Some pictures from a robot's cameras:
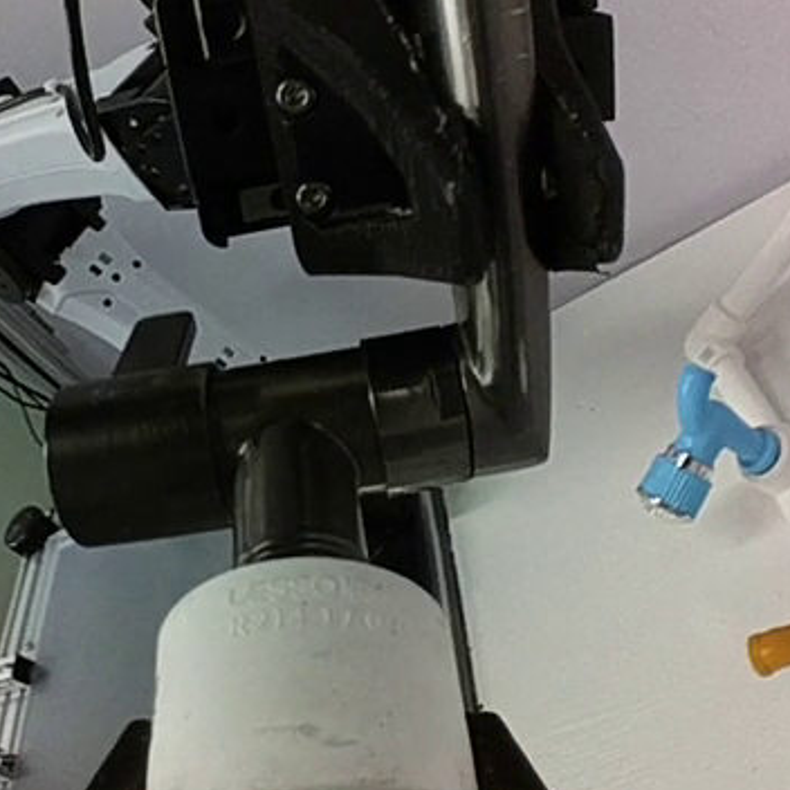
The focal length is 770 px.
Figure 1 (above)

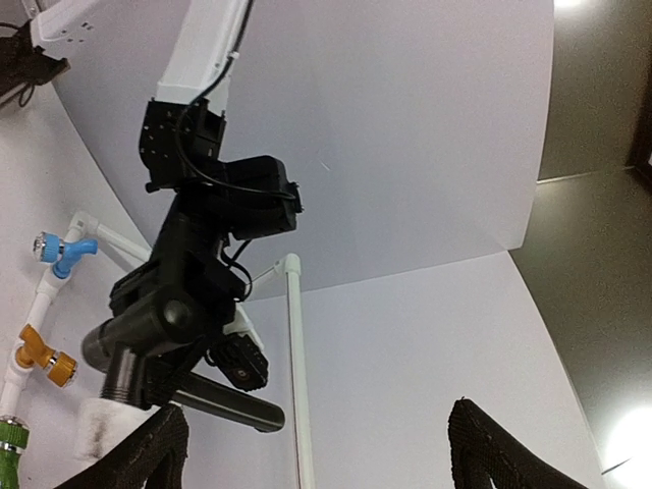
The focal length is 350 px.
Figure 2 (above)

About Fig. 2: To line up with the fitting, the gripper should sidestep left.
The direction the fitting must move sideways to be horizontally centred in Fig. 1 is left.
